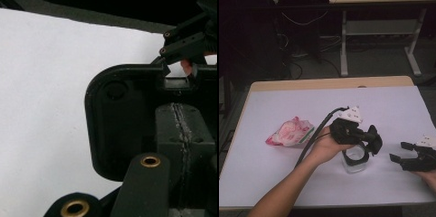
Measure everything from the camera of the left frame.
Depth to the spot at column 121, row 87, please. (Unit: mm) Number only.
85
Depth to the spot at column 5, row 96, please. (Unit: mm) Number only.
303
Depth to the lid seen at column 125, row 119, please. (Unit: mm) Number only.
92
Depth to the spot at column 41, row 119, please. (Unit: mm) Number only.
279
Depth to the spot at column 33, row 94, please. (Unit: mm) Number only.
303
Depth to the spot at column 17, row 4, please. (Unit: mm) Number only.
1413
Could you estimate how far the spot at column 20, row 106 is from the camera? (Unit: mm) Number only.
292
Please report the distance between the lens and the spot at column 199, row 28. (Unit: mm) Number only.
237
